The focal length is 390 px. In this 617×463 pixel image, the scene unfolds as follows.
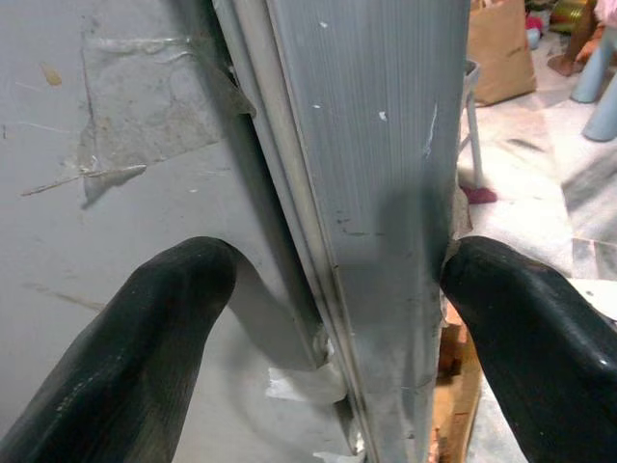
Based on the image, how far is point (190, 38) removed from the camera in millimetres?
69

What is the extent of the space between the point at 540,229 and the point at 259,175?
1030mm

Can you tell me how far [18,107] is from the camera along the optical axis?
0.087 metres

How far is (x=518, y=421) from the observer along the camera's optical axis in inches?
2.88

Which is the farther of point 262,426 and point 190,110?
point 262,426

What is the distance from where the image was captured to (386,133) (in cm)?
7.3

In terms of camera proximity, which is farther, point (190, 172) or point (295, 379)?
point (295, 379)

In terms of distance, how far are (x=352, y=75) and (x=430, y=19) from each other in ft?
0.050

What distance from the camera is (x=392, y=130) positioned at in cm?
7.3

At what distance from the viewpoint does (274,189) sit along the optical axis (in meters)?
0.092

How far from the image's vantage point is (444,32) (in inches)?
2.61

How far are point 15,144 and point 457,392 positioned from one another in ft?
2.620

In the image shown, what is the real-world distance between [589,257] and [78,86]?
3.481ft

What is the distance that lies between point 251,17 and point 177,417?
0.242 feet

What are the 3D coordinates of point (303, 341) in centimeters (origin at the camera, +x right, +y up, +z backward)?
(-0.3, -3.6, -12.8)

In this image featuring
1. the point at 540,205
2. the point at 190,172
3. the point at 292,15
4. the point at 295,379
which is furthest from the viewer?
the point at 540,205

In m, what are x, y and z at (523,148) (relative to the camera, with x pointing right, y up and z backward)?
(0.616, 0.240, -1.130)

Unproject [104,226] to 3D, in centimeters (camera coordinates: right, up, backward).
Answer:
(-5.4, 0.1, -10.2)

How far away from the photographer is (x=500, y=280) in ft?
0.250

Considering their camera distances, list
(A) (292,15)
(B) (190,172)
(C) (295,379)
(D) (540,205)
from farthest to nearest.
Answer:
(D) (540,205) → (C) (295,379) → (B) (190,172) → (A) (292,15)

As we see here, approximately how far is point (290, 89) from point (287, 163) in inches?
0.62

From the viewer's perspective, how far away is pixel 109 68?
0.077 m
